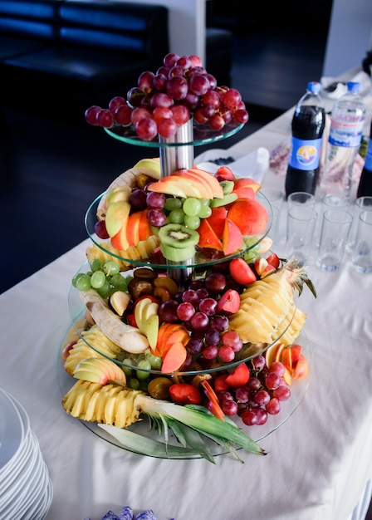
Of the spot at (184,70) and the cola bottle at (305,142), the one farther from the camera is the cola bottle at (305,142).
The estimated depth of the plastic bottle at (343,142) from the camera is 1.54 m.
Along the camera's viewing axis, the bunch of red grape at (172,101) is 0.92 m out.
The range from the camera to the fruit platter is 1.12 m.
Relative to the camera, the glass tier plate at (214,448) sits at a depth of 1.04 m.
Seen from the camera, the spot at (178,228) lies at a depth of 0.99 m.
